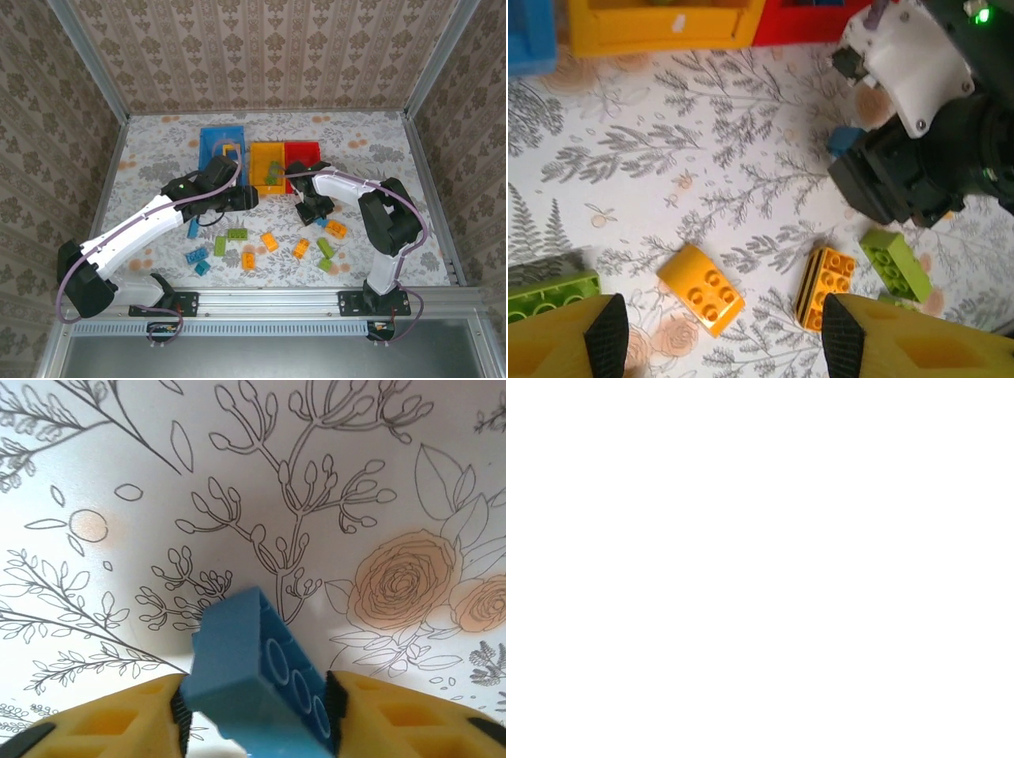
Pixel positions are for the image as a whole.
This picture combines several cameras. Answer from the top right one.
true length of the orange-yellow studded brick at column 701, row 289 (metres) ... 0.061
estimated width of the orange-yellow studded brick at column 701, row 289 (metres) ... 0.031
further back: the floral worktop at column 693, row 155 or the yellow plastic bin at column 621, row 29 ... floral worktop
